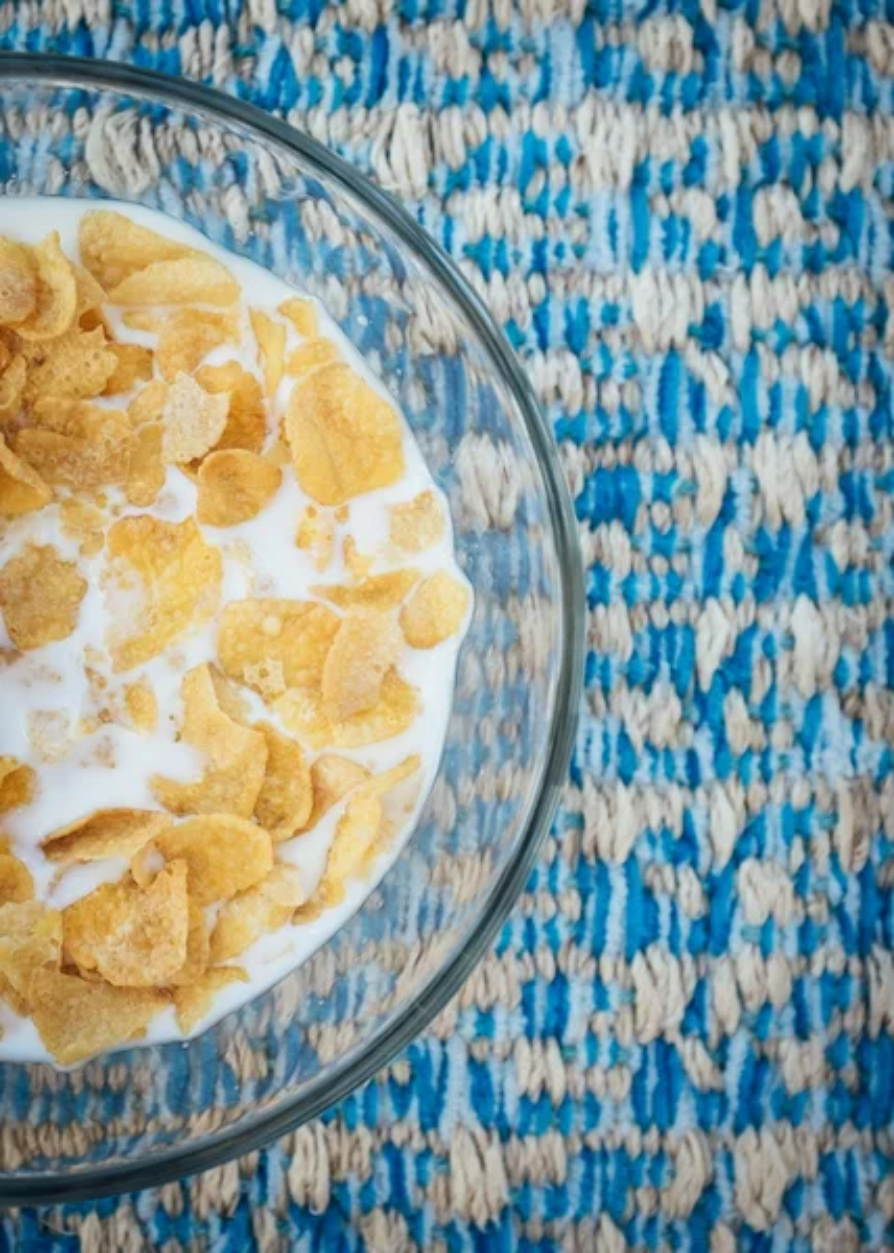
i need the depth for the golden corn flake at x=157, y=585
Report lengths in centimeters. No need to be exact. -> 37 centimeters.
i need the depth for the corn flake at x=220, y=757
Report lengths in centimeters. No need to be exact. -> 36 centimeters.
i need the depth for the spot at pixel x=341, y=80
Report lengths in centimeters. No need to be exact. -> 40 centimeters.
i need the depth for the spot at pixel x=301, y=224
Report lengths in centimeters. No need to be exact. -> 38 centimeters.
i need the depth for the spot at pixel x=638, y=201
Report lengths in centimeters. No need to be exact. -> 40 centimeters.
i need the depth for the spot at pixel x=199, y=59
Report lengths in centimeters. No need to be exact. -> 40 centimeters.
